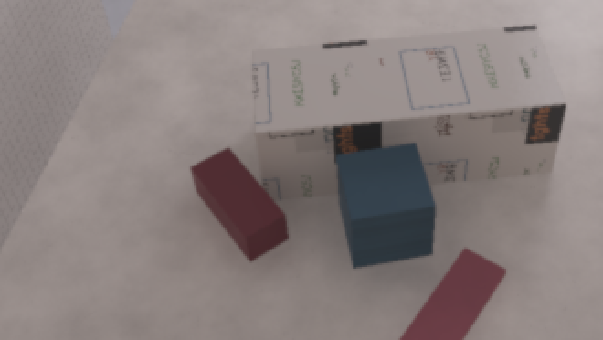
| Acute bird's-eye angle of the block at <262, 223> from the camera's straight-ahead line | 29 degrees |
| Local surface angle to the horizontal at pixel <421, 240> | 90 degrees |
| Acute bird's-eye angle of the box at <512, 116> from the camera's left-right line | 4 degrees |
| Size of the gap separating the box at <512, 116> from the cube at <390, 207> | 0.5 cm |
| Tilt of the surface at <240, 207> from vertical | 90 degrees |
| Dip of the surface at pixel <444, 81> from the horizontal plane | 0 degrees |
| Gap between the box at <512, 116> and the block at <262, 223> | 0.4 cm |
